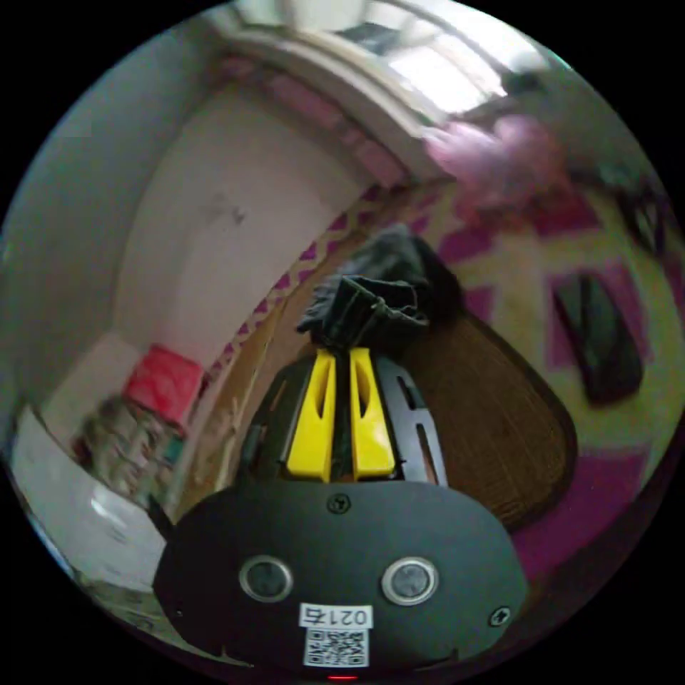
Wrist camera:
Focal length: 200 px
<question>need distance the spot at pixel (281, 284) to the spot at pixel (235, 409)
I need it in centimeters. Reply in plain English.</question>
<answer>Straight-line distance, the spot at pixel (281, 284) to the spot at pixel (235, 409): 168.5 cm.</answer>
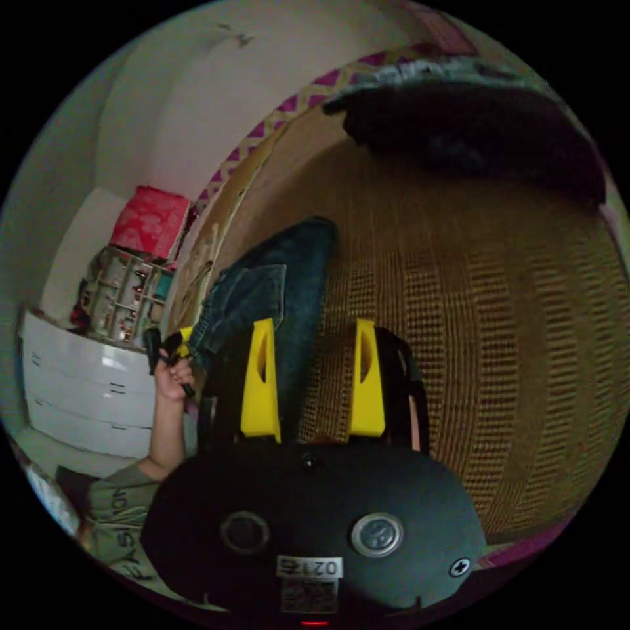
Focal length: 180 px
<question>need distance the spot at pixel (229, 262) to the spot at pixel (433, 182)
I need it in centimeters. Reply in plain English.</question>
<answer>Straight-line distance, the spot at pixel (229, 262) to the spot at pixel (433, 182): 63.2 cm.</answer>
